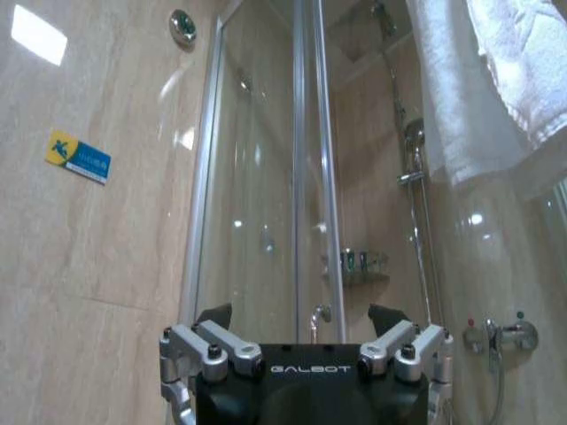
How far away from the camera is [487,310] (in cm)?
104.6

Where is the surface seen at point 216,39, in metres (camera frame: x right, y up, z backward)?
(-0.257, 0.485, -1.066)

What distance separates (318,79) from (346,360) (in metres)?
0.618

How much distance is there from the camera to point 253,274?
0.680 metres

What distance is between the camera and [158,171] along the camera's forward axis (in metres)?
0.814

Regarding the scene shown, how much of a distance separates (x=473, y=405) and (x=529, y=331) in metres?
0.269

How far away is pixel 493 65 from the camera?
37.2 centimetres

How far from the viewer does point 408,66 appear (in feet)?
4.876

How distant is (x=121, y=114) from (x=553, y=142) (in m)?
0.901

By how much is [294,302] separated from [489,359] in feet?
2.829

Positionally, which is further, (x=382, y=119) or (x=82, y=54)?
(x=382, y=119)

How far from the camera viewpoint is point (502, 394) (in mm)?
961

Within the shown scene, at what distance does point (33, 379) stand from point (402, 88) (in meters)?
1.602

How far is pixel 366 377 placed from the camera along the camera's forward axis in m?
0.122

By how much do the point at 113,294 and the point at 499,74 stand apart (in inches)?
31.32

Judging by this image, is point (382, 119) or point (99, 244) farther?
point (382, 119)

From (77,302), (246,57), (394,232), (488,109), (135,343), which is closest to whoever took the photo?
(488,109)

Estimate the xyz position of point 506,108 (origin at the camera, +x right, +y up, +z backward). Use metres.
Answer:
(0.288, 0.103, -0.375)

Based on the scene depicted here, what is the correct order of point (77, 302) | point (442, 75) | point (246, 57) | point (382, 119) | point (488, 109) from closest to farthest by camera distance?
point (488, 109)
point (442, 75)
point (77, 302)
point (246, 57)
point (382, 119)

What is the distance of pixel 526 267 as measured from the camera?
39.03 inches

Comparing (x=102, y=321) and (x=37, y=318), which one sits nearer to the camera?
(x=37, y=318)

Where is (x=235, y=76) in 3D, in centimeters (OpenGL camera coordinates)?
(-18.7, 37.9, -105.9)

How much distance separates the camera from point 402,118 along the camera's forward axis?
1.443 metres
